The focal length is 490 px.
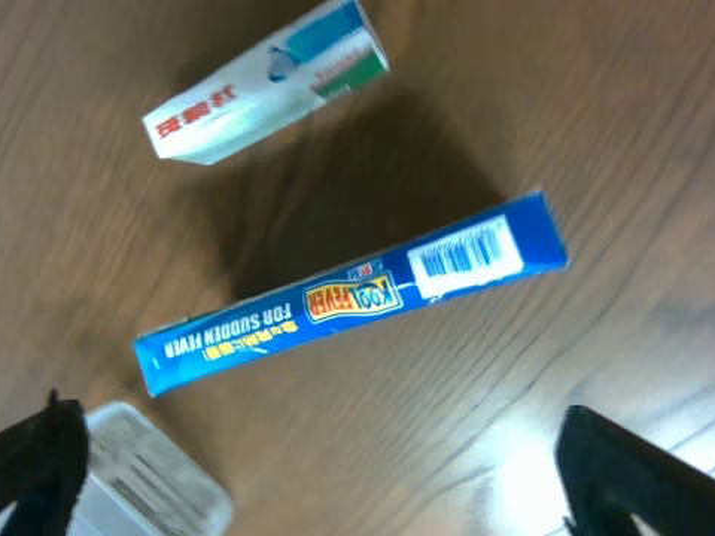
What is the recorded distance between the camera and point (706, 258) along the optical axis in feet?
0.810

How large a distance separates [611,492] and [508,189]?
19.6cm

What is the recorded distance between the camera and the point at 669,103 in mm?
240

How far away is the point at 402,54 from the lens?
0.849ft

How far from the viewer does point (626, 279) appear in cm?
25.5

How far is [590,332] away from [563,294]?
0.080ft

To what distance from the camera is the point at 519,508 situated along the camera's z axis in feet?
0.930

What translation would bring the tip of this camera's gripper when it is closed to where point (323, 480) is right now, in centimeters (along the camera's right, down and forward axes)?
(-1.4, 9.9, 20.9)

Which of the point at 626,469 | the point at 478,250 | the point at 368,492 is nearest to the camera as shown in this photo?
the point at 626,469

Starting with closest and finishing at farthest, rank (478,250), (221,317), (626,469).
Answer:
(626,469) → (478,250) → (221,317)

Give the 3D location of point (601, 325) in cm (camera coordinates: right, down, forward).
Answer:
(12.6, 3.0, 26.0)

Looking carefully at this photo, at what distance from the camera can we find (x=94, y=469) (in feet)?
0.844

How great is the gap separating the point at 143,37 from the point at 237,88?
0.106 m

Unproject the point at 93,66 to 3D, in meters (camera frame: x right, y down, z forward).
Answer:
(-0.168, -0.129, 0.293)

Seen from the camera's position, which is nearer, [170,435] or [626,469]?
[626,469]

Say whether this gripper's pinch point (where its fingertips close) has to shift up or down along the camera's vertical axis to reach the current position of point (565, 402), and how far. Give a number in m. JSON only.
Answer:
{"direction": "down", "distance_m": 0.039}

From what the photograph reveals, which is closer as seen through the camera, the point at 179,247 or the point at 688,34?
the point at 688,34

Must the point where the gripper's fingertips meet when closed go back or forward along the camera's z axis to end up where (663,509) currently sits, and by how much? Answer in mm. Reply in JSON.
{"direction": "back", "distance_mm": 23}

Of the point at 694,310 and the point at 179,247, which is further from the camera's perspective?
the point at 179,247

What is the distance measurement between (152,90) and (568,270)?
0.262 m

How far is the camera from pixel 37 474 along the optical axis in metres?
0.076

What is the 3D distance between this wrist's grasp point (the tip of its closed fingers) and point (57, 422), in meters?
0.048

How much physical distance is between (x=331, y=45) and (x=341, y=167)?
71 millimetres

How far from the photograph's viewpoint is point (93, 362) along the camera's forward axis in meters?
0.325

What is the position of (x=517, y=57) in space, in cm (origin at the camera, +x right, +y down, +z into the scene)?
(8.0, -10.7, 24.9)

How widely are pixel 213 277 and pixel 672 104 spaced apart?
0.261 m

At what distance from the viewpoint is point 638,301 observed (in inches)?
10.05
